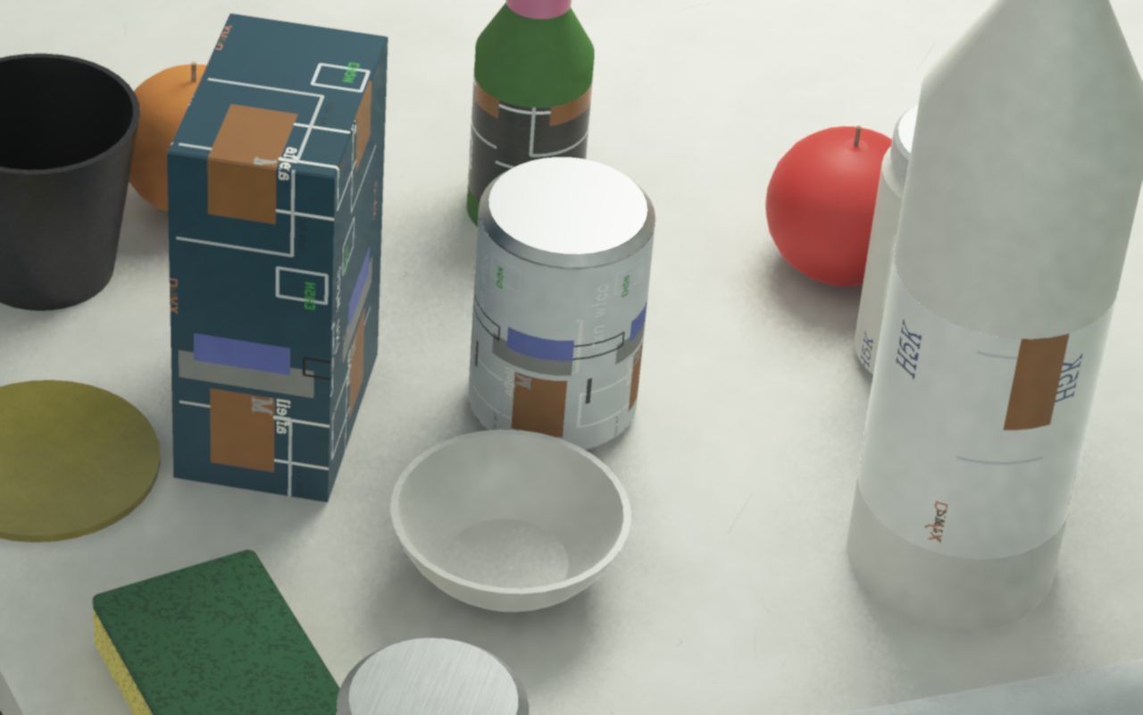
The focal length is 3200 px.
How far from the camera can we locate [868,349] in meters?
1.421

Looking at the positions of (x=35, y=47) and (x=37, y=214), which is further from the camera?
(x=35, y=47)

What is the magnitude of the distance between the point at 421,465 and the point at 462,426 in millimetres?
71

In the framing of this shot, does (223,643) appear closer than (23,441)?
Yes

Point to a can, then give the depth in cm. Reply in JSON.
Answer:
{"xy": [560, 300], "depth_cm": 131.9}

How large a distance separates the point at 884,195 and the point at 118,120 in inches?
13.49

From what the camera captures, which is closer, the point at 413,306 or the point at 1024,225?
the point at 1024,225

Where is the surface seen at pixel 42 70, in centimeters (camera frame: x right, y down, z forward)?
(-23.7, -12.9, 143.5)

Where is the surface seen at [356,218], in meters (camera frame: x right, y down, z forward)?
(-0.088, -0.057, 1.304)

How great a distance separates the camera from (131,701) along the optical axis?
124.1cm

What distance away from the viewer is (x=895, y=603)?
1316mm

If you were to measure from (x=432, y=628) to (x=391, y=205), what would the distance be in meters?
0.281

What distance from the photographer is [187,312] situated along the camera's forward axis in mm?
1292

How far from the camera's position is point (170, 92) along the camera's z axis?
1454 millimetres

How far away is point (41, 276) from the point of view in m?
1.414

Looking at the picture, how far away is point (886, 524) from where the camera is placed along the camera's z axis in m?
1.297

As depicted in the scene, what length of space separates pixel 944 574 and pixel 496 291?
0.219m

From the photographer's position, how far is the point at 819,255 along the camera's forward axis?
144.6 cm
